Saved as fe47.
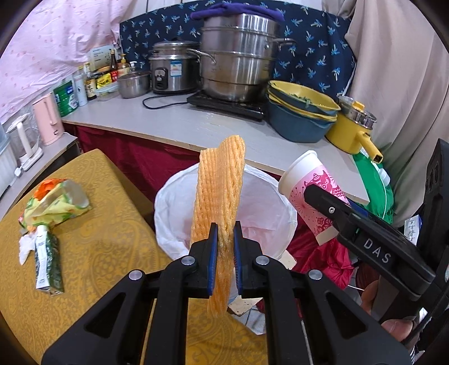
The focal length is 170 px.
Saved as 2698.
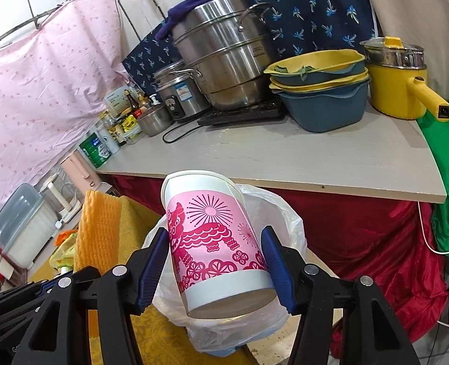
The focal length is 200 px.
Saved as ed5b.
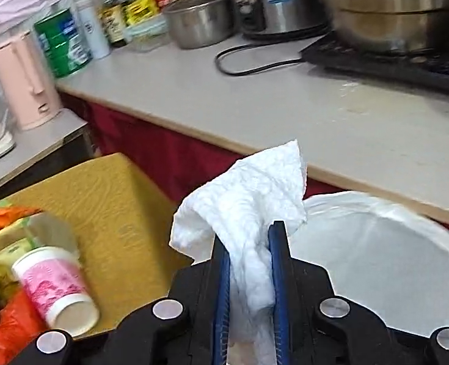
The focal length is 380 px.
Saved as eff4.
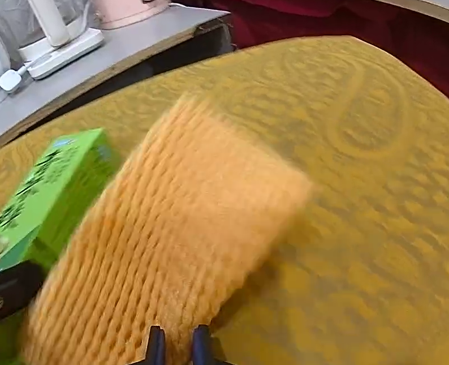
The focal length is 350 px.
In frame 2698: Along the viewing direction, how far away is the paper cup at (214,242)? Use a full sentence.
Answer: Looking through the camera, the paper cup at (214,242) is about 0.095 metres away.
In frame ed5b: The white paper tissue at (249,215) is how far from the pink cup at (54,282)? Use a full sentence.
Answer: The 3D distance between the pink cup at (54,282) and the white paper tissue at (249,215) comes to 0.296 metres.
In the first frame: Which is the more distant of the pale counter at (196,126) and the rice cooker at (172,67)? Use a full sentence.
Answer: Ranking the pale counter at (196,126) and the rice cooker at (172,67) by depth, the farther comes out as the rice cooker.
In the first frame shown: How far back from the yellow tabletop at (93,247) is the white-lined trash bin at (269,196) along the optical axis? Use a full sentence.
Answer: The front-to-back separation from the yellow tabletop at (93,247) back to the white-lined trash bin at (269,196) is 0.148 metres.
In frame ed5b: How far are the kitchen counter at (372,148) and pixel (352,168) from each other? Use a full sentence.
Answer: Taking depth into account, the kitchen counter at (372,148) and pixel (352,168) are 0.045 metres apart.
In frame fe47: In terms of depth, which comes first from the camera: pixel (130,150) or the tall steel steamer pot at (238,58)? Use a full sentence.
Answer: Of the two, pixel (130,150) and the tall steel steamer pot at (238,58), the one nearest the camera is the tall steel steamer pot at (238,58).
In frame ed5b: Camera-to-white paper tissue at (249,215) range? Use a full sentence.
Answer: Relative to the camera, the white paper tissue at (249,215) sits at a depth of 0.116 metres.
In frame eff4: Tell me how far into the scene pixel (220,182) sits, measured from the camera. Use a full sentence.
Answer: The camera is separated from pixel (220,182) by 0.139 metres.
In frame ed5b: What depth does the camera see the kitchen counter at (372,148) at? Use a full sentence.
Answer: The camera's distance to the kitchen counter at (372,148) comes out to 0.419 metres.
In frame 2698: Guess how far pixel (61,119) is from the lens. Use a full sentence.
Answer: Measured from the camera, pixel (61,119) is 0.825 metres away.
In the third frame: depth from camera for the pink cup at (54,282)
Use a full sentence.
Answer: The image puts the pink cup at (54,282) at a depth of 0.337 metres.
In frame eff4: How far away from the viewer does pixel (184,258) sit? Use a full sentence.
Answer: The z-distance from the camera to pixel (184,258) is 0.127 metres.
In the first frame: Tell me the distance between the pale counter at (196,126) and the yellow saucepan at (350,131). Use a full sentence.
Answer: The distance of the pale counter at (196,126) from the yellow saucepan at (350,131) is about 0.495 metres.
